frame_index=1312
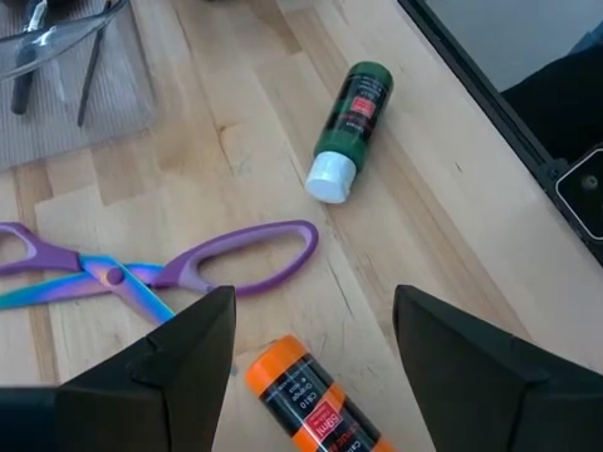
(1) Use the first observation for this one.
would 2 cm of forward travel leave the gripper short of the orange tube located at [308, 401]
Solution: yes
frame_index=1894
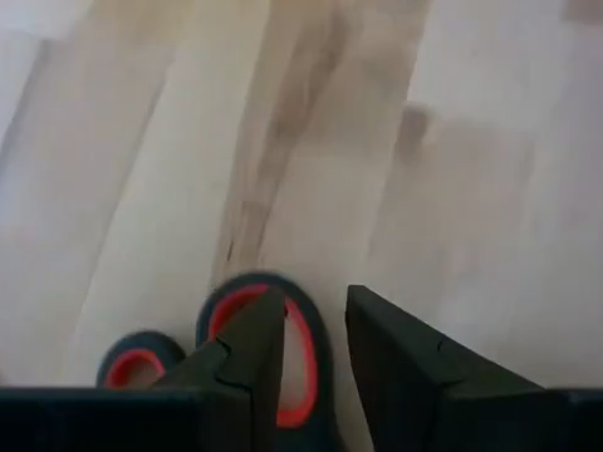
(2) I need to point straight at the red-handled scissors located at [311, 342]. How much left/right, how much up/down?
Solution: left 0.1 cm, down 1.9 cm
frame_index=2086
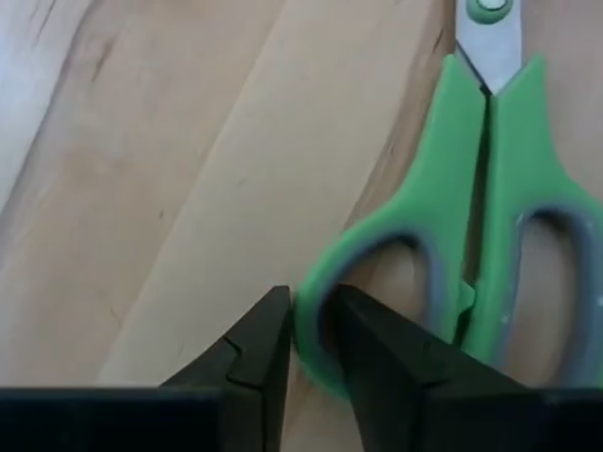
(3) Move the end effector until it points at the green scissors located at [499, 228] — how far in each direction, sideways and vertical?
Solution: right 3.8 cm, up 2.5 cm
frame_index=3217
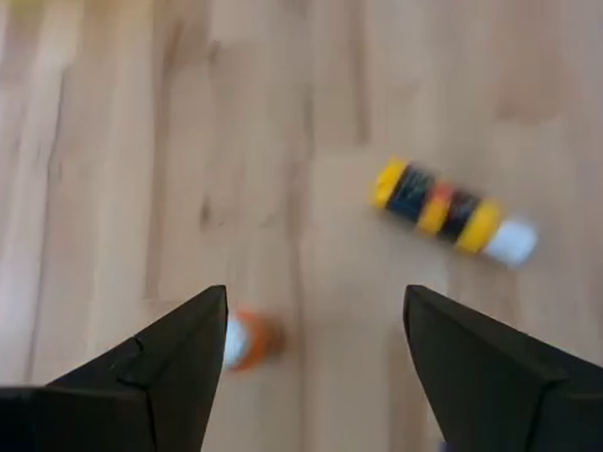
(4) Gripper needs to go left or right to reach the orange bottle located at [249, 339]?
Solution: left
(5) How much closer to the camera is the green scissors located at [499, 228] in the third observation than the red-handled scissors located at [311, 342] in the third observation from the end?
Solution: 3.4 cm
